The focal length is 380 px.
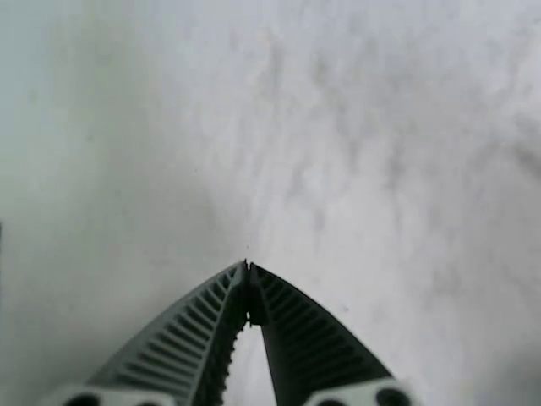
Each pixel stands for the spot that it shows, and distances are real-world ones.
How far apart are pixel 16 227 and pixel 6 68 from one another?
81 millimetres

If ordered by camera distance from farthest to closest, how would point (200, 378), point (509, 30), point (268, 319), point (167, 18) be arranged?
1. point (167, 18)
2. point (509, 30)
3. point (268, 319)
4. point (200, 378)

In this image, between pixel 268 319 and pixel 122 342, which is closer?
pixel 268 319

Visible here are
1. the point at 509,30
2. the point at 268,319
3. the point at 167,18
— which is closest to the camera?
the point at 268,319

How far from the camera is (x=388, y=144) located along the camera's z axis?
162 millimetres

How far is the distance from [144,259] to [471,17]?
0.578ft

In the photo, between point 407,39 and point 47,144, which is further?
point 47,144

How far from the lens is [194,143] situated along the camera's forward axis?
0.575 ft

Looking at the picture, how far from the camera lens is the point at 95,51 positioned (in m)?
0.186

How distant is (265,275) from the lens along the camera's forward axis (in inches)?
4.81

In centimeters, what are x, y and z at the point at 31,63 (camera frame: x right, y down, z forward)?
(-12.0, -7.0, 19.1)

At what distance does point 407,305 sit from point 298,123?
0.089 meters

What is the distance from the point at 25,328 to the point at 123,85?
125 mm

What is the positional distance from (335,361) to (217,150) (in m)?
0.112

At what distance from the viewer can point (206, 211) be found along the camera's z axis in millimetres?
172

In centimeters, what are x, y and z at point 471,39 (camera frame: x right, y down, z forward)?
(8.3, -6.8, 16.0)

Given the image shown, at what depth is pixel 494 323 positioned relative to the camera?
15.1 cm

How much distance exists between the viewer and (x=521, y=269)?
15.1 centimetres

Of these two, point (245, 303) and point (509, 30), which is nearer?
point (245, 303)

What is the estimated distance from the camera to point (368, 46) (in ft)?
0.545

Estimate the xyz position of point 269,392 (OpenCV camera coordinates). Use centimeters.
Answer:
(-0.1, 8.0, 16.2)

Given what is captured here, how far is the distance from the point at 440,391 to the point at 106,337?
0.477 feet

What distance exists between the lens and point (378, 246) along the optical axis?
0.524 feet
